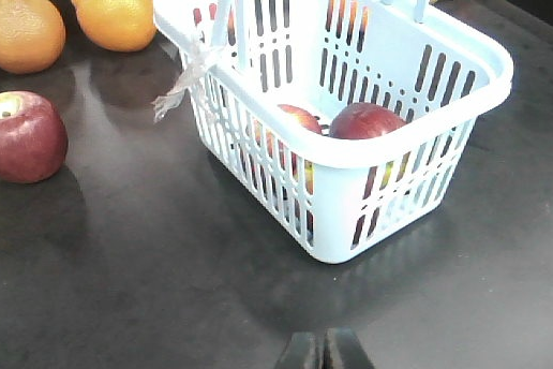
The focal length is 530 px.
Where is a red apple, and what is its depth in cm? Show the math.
Position in the image: (29, 142)
Edge pixels: (29, 92), (29, 182)
Apparent span = 182 − 92 = 90 px
True span ≈ 8.1 cm
Depth = focal length × true span / apparent span = 530 × 8.1 / 90 = 47.7 cm
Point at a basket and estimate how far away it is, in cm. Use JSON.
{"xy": [319, 56], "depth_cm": 56.9}
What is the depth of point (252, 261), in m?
0.45
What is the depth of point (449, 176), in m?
0.46
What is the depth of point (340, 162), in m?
0.33
